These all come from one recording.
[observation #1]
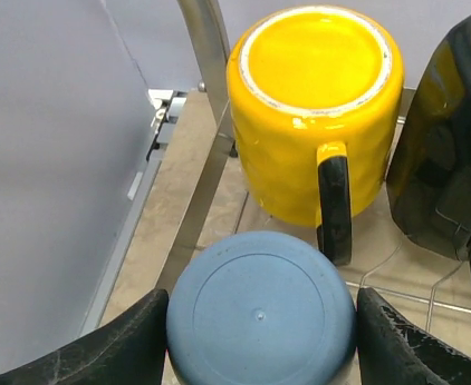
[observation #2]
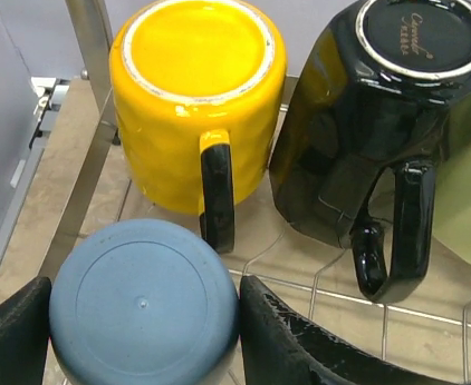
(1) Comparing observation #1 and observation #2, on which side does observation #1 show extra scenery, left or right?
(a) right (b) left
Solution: b
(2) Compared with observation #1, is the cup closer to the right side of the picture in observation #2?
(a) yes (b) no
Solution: b
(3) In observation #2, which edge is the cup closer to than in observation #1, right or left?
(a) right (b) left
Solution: b
